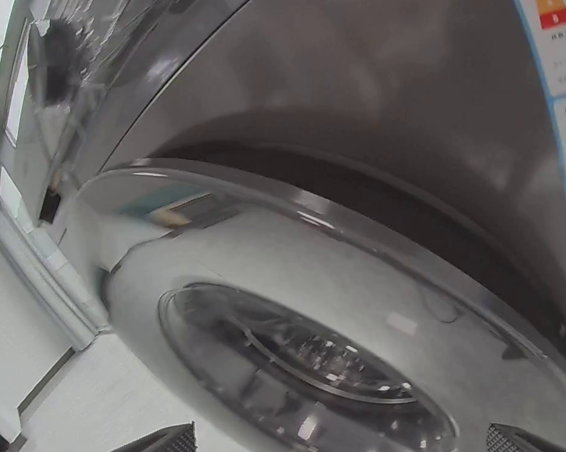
[request] point (173, 105) or point (383, 2) nearer to camera
[reply] point (383, 2)
[request] I'm trying to figure out if point (469, 16) or point (78, 130) is closer to the camera. Which?
[reply] point (469, 16)
[request] quick check: point (494, 79) or point (504, 249) closer to cam?
[reply] point (494, 79)
[request] For this image, determine the depth of point (405, 142). [inches]
[reply] 4.3
[request] dist point (405, 142) to point (504, 249)? [inches]
[reply] 2.3
[request] Quick check: how far is point (469, 16) from point (494, 79)? [inches]
[reply] 0.8
